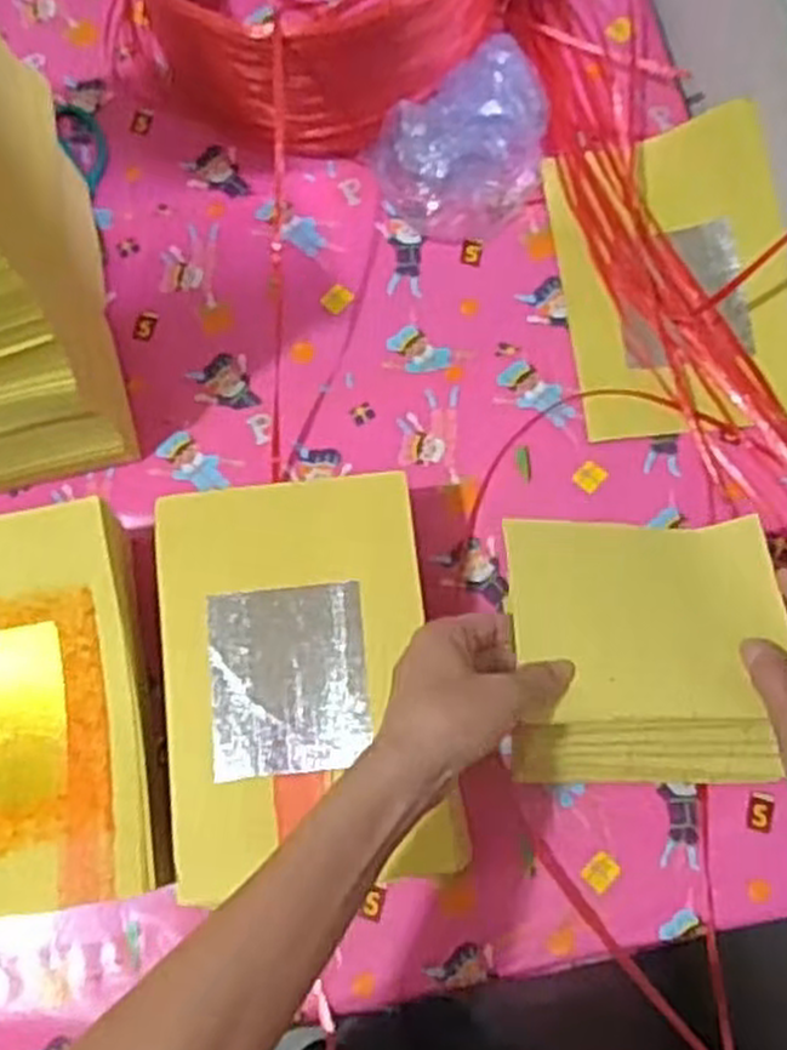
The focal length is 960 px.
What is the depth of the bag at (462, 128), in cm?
70.7
